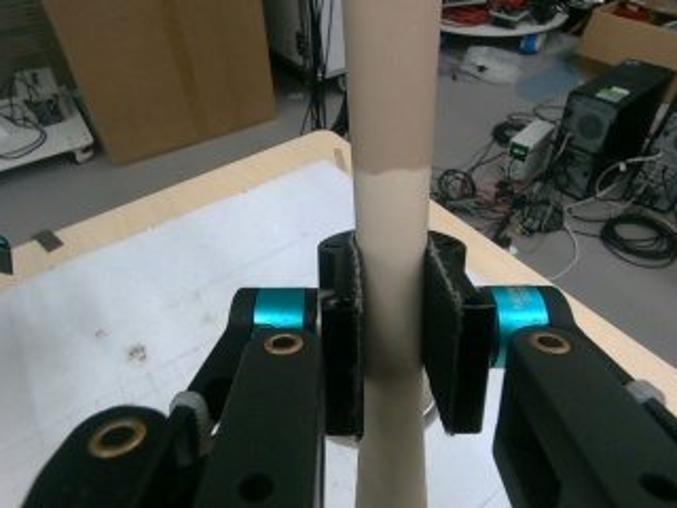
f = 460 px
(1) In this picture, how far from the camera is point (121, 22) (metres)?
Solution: 1.60 metres
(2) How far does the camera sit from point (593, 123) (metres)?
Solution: 1.44 metres
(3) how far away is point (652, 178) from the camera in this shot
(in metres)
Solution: 1.48 metres
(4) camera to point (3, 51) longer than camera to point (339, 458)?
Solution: yes
